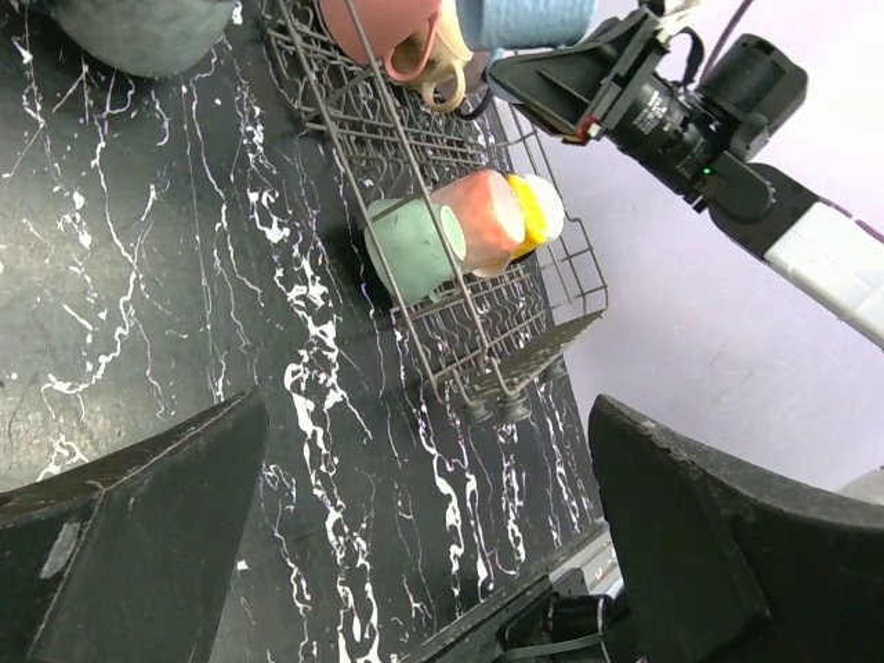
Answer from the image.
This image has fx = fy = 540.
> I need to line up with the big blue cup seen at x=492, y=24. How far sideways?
0.042 meters right
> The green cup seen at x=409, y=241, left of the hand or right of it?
Left
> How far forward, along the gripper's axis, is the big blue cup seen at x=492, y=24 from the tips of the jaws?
0.336 meters
